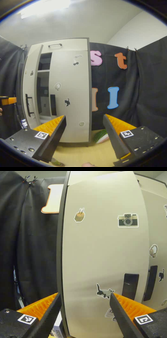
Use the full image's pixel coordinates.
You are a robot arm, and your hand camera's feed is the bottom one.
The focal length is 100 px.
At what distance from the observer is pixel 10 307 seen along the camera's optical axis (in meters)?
0.486

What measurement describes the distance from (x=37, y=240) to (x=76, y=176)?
531 millimetres

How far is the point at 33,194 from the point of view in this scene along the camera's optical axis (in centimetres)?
62.6

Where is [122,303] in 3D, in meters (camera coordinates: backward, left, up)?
(-0.111, -0.050, -0.073)

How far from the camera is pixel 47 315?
0.084 meters

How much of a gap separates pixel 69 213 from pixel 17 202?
0.588m

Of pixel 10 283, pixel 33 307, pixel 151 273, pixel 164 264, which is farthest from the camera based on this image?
pixel 10 283

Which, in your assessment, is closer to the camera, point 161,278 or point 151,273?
point 151,273

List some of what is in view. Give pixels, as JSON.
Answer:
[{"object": "dark handle", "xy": [131, 286]}]

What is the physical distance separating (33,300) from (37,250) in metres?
0.475

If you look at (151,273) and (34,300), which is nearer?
(151,273)

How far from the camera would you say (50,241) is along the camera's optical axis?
2.222ft

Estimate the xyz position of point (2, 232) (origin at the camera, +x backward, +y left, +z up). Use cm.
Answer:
(-47.2, 50.5, 14.4)

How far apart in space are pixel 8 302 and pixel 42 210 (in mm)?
780

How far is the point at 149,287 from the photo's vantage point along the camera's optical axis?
211 mm

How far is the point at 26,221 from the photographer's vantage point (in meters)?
0.634

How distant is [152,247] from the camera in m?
0.254

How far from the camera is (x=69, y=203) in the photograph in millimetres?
286
